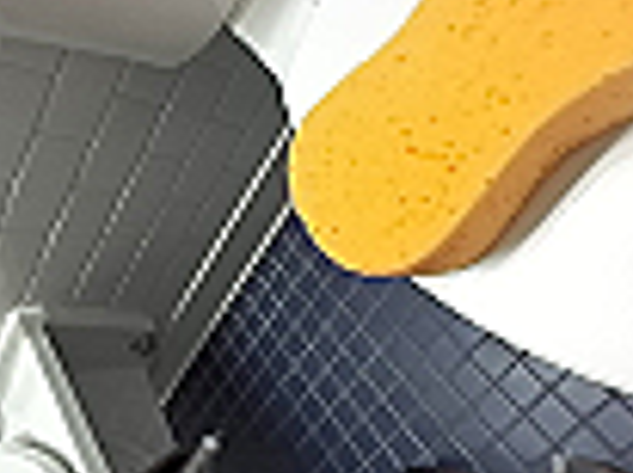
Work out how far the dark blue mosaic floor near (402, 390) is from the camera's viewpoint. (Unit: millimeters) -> Approx. 851 mm
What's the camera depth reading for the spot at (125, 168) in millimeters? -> Approx. 780 mm
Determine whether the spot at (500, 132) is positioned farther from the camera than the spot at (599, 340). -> No
